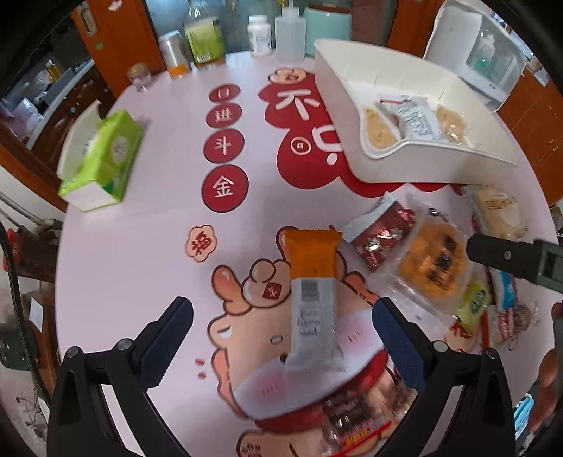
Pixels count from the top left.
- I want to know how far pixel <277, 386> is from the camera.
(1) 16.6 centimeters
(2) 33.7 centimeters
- 1
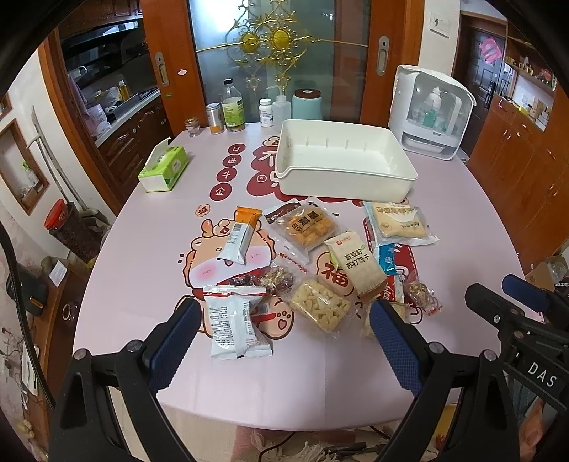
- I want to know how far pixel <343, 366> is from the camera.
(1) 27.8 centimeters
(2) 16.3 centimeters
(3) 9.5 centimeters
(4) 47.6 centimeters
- 1
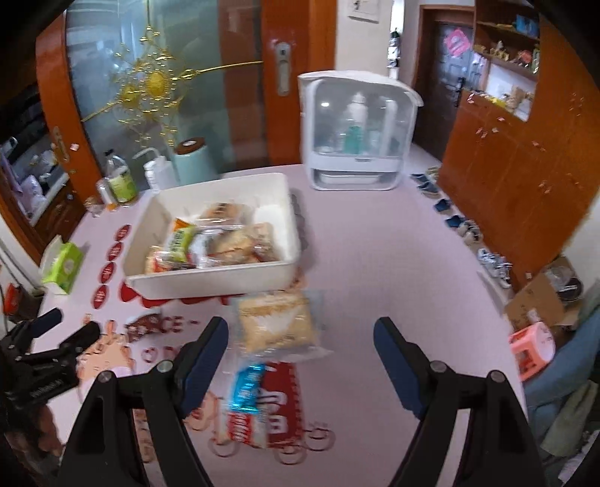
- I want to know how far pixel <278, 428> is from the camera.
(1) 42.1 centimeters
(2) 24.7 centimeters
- 2
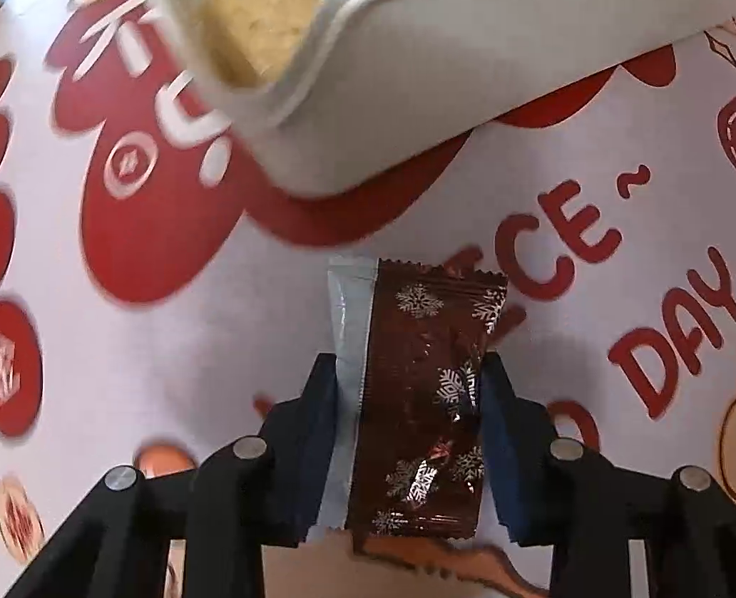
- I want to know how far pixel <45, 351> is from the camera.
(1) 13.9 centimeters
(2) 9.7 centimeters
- 1
